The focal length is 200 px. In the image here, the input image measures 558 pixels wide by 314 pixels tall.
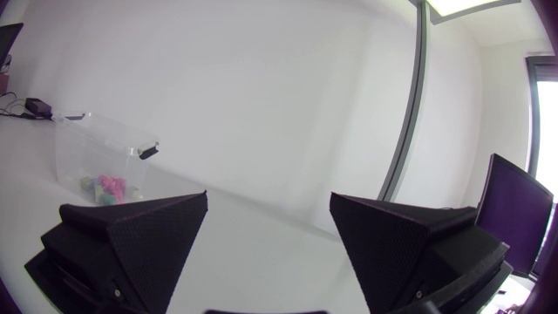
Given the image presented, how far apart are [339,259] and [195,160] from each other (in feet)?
2.075

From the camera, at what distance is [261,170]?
79.1 cm

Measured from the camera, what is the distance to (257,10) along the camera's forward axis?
700 mm

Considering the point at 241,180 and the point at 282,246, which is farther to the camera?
the point at 241,180

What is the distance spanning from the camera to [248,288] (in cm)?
30.7

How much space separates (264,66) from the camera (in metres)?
0.738

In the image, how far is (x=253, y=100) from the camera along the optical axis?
751 millimetres

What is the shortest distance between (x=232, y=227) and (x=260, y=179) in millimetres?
297

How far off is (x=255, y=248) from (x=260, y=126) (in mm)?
456

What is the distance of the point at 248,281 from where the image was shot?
328 mm

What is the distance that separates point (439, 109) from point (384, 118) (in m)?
0.511

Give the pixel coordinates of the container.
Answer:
[97, 144]

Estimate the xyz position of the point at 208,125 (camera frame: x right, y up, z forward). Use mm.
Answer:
(-241, 85, 740)

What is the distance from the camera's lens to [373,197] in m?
0.886

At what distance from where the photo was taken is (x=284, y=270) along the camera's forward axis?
0.398 meters

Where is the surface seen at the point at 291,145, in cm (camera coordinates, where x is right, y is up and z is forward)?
(8.2, 0.7, 79.3)

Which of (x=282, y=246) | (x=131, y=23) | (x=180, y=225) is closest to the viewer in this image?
(x=180, y=225)

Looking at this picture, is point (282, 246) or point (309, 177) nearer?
point (282, 246)
